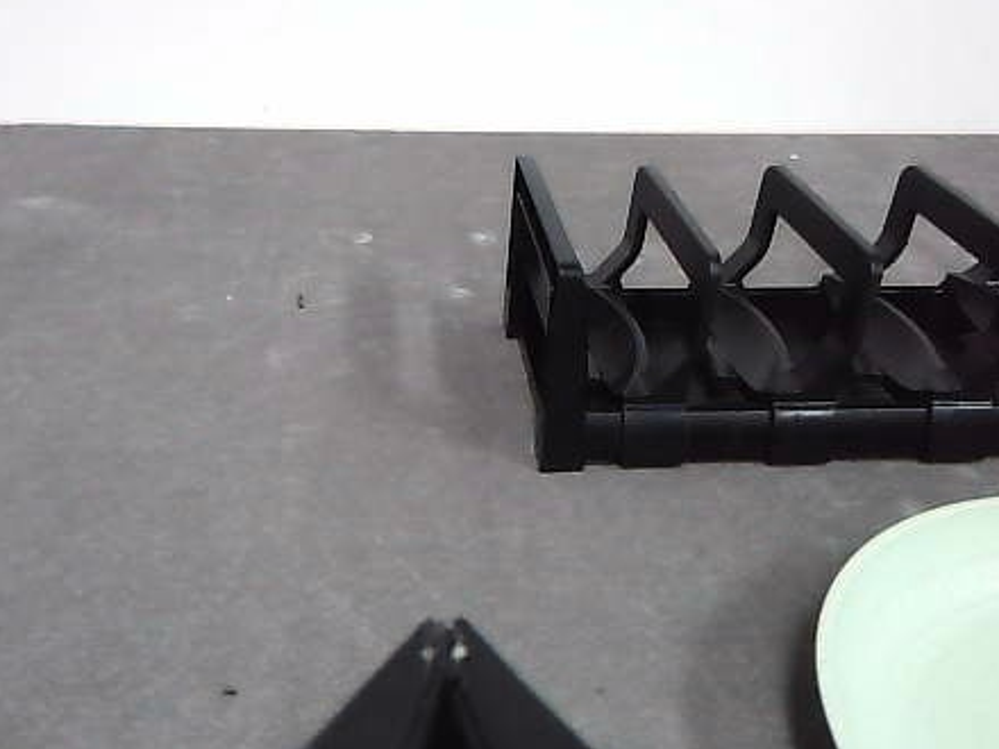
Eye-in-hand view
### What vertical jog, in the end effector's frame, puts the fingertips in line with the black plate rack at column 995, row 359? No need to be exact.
3 centimeters down

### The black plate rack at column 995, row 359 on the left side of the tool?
No

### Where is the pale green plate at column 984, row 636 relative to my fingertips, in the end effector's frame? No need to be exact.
15 centimeters right / 8 centimeters down / 14 centimeters forward

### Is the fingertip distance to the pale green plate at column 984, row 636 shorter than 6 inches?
No

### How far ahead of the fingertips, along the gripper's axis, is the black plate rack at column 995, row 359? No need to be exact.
About 24 centimeters

